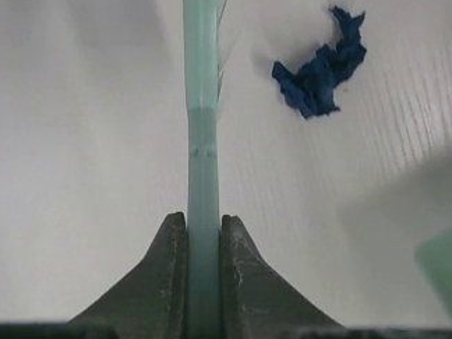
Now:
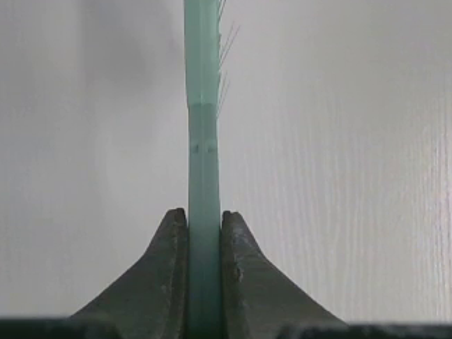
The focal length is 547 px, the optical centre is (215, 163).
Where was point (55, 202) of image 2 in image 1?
out of view
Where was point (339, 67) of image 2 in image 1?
hidden
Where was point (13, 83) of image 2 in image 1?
out of view
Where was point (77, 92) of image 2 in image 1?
out of view
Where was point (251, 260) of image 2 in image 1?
on the gripper
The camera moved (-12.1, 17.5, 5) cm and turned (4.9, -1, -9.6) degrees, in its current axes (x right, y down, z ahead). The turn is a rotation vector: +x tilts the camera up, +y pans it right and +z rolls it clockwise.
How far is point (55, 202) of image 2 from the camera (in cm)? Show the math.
Match in image 1: out of view, so can't triangulate
Estimated depth ≈ 35.2 cm
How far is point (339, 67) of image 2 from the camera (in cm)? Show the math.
Match in image 1: hidden, so can't triangulate
Estimated depth ≈ 33.2 cm
